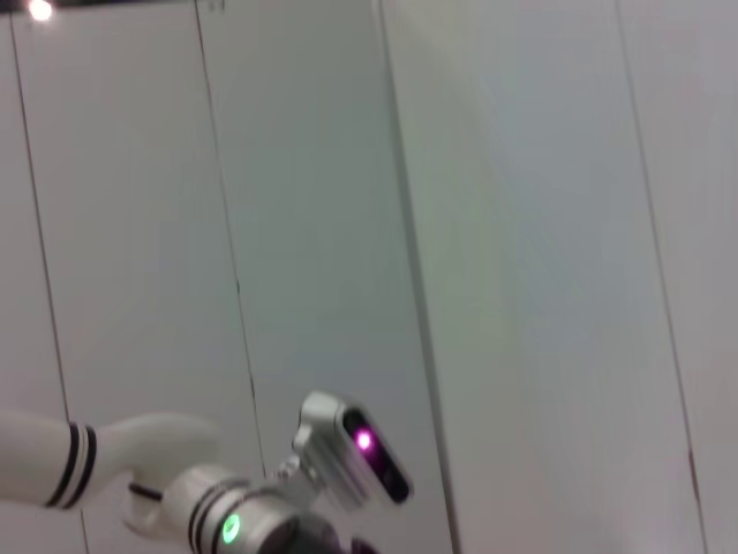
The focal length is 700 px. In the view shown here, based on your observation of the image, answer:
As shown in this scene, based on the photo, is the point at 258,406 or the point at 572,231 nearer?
the point at 572,231

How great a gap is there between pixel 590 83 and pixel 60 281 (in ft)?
3.784

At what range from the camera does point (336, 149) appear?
1459 millimetres

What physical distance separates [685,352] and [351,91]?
39.69 inches

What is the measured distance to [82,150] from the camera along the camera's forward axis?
1457 mm

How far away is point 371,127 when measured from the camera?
4.789 ft

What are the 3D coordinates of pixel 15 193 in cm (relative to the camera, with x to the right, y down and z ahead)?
(-74.2, -17.6, 144.9)

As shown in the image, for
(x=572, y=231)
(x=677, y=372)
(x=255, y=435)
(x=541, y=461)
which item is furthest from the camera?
(x=255, y=435)

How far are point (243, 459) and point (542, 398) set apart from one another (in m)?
0.751

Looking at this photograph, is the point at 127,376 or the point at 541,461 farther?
the point at 127,376

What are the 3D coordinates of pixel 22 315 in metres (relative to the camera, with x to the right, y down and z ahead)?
(-0.724, 0.075, 1.441)

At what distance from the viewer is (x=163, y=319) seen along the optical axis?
1444 millimetres

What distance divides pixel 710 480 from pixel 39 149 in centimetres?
136.9

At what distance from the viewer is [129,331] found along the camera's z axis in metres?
1.442

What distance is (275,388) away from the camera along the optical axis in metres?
1.442

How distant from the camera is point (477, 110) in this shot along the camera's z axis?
0.974 meters

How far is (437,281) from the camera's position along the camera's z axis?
124.2 centimetres

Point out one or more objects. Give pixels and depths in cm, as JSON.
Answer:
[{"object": "lit module", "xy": [345, 456], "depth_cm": 47.4}]
